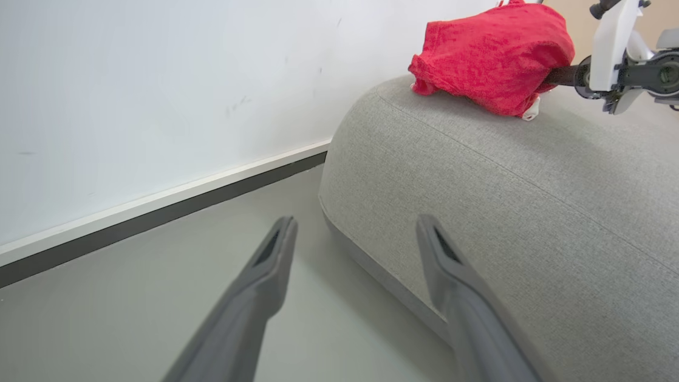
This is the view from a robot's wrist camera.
Measured from the camera, the white wall seen at (142, 90) is 42.6 cm away.
As far as I can tell, the bright red soft fabric clothing seen at (491, 61) is 33.1 cm from the camera.
The distance between the lens and the large grey woven-fabric upholstered seat seen at (538, 211) is 29.6 cm.
The front-to-back separation from the spot at pixel (177, 276) back to the spot at pixel (251, 160) is 15.8 cm.
Between the spot at pixel (287, 379) and the spot at pixel (238, 377), the one that comes first in depth is the spot at pixel (238, 377).
